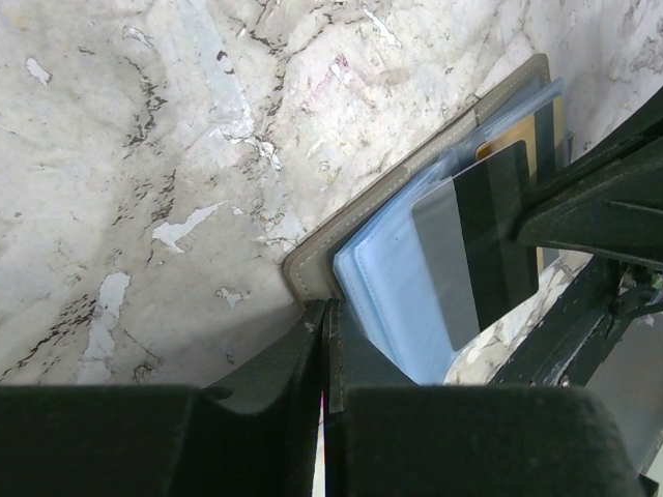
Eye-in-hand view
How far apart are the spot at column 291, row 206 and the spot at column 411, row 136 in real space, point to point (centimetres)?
Estimated: 5.6 centimetres.
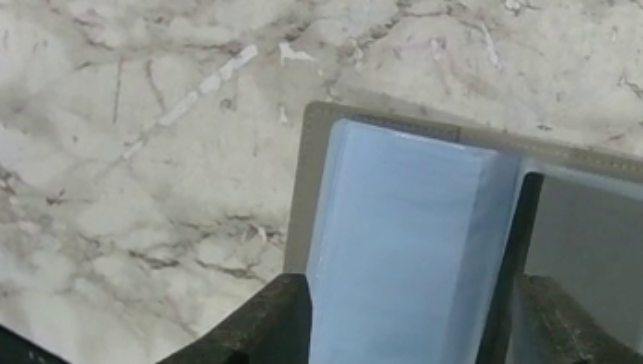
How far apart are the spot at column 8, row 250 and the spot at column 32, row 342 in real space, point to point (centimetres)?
Estimated: 4.9 centimetres.
